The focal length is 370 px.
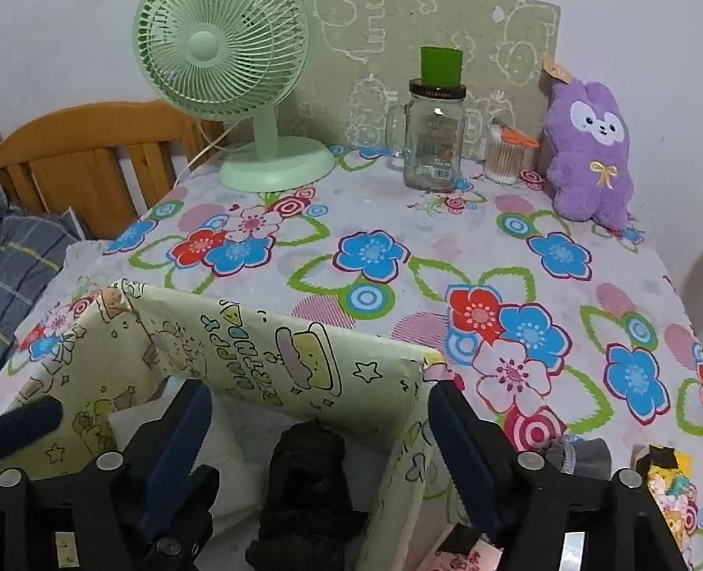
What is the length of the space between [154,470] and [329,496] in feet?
0.394

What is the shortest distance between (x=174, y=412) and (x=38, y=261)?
88.6cm

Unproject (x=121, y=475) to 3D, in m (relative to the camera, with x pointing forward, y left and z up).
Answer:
(0.064, 0.051, -0.044)

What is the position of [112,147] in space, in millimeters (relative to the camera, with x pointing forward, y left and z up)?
(654, 518, 309)

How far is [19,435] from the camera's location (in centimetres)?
10.2

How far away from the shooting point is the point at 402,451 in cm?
13.5

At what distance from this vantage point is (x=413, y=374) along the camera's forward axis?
0.167 m

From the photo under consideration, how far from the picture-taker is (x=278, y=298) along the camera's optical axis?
328mm

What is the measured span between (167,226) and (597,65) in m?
0.669

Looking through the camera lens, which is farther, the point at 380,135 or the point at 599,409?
the point at 380,135

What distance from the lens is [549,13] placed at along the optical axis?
0.378 metres

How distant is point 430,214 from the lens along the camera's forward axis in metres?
0.431

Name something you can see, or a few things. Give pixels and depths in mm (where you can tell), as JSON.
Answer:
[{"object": "glass mug jar", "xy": [434, 136]}, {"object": "purple plush bunny", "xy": [591, 151], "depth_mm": 393}, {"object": "cotton-swab jar", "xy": [503, 157], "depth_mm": 474}, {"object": "green desk fan", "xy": [231, 75], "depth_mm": 340}, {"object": "yellow cartoon-print fabric box", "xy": [262, 353], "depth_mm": 190}]

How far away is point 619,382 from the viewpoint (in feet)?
0.816

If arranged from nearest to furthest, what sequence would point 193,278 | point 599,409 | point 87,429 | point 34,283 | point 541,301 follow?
1. point 87,429
2. point 599,409
3. point 541,301
4. point 193,278
5. point 34,283

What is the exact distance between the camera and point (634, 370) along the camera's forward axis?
0.839ft

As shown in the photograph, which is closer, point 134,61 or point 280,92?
point 280,92

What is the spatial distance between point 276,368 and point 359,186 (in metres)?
0.345
